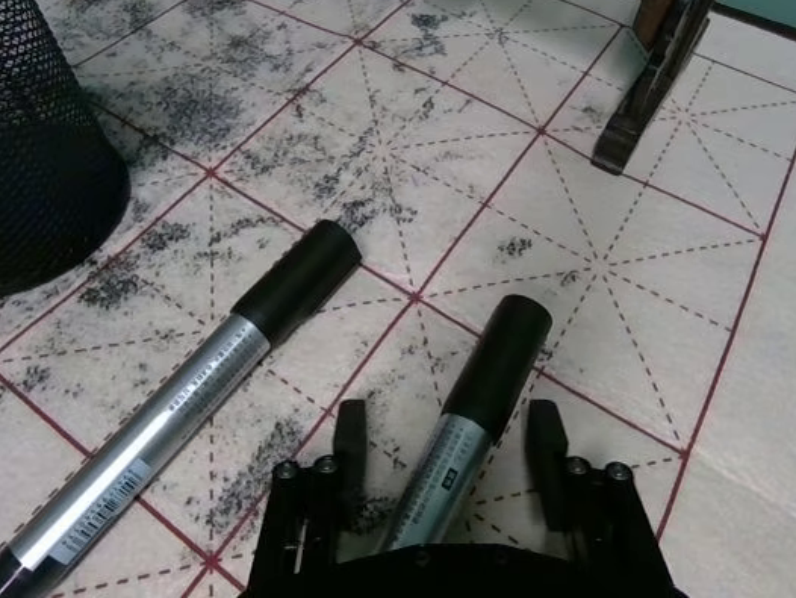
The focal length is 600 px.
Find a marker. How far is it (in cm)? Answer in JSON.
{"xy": [27, 568], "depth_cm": 14.7}
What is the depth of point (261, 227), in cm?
22.4
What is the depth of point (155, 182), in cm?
23.5
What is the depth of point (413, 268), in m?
0.216
